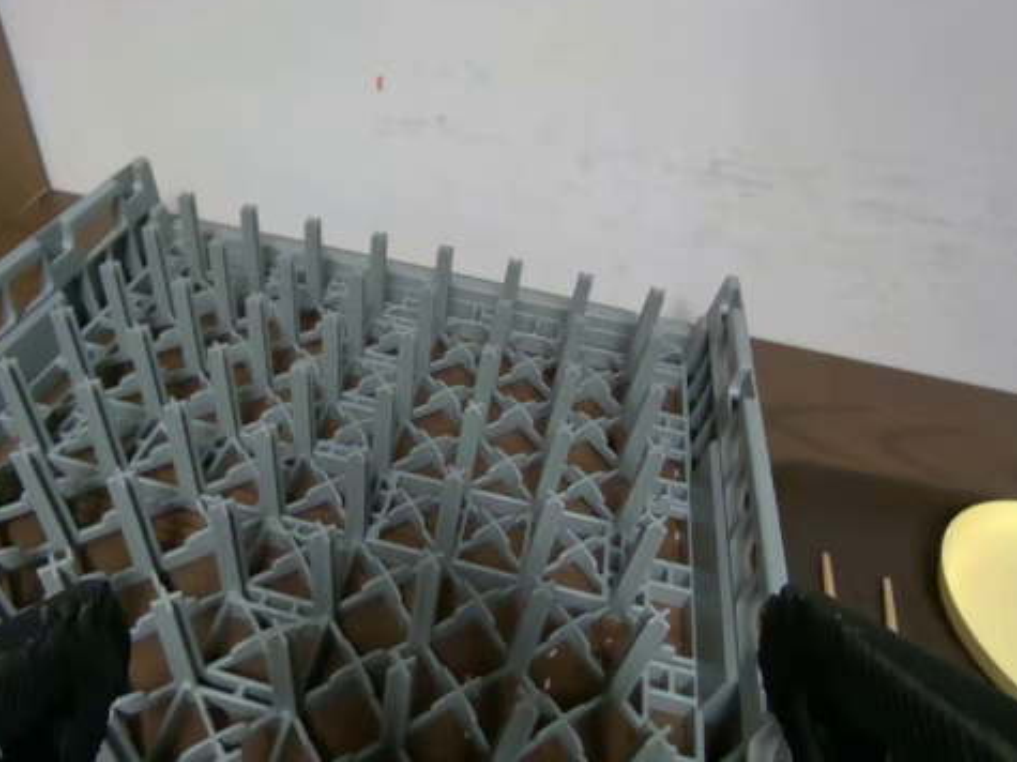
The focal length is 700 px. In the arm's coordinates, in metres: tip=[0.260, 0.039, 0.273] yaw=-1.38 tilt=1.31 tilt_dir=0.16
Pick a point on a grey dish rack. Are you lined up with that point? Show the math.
Grey dish rack: at (386, 484)
Spot straight below the gripper: below the image
Gap right in the image ~ -0.004 m
Gap up in the image ~ 0.243 m
Image right, in the arm's axes = (cos(yaw), sin(yaw)) = (cos(-1.38), sin(-1.38)) = (0.190, -0.982)
Image up, in the arm's axes = (-sin(yaw), cos(yaw)) = (0.982, 0.190)
Move = gap right * image right + gap up * image up = -0.004 * (0.190, -0.982) + 0.243 * (0.982, 0.190) = (0.238, 0.050) m
New position = tip + move = (0.260, 0.039) + (0.238, 0.050) = (0.498, 0.089) m
Distance to move = sqrt(0.238**2 + 0.050**2) = 0.243 m
Lined up (within 0.02 m)? 0.243 >= 0.02, so no
